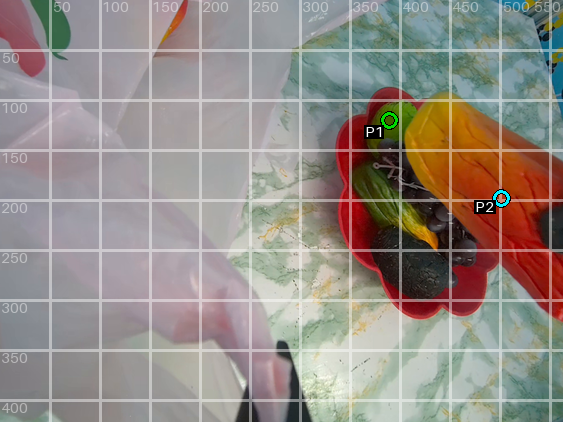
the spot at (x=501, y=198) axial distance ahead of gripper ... 0.053 m
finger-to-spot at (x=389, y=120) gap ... 0.286 m
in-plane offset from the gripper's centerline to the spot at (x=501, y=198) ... right 0.109 m, then up 0.028 m
